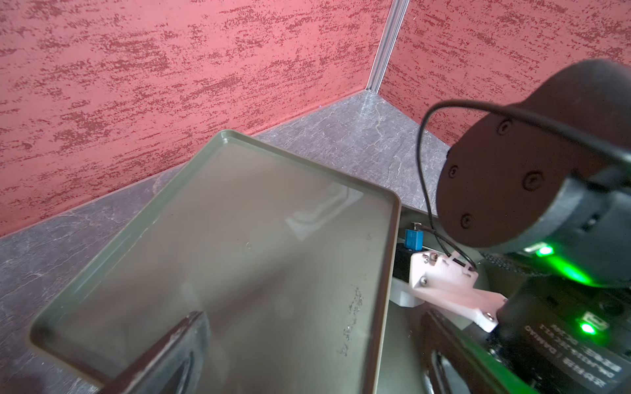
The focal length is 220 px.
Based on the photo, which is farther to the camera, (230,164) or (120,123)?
(120,123)

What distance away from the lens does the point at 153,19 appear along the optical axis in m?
0.322

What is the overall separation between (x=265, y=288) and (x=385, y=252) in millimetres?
101

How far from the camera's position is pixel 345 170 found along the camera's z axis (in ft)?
1.740

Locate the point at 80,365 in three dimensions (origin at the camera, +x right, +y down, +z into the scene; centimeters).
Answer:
(-12.7, 8.7, 12.0)

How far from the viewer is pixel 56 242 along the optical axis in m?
0.355

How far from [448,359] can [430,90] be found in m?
0.752

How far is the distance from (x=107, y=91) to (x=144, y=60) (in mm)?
71

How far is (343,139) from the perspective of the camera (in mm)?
592

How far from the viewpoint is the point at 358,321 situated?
15.6 cm

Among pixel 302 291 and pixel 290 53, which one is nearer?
pixel 302 291

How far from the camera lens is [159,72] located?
14.47 inches

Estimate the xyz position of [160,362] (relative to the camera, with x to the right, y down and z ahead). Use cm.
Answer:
(-4.6, 4.7, 6.7)

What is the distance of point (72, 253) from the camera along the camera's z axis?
1.144ft

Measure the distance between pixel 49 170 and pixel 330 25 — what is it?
0.606 m

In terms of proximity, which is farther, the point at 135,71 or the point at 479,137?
the point at 135,71

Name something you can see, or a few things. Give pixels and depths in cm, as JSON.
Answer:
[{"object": "box", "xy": [239, 222], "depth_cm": 18.7}]

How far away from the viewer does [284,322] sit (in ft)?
0.490
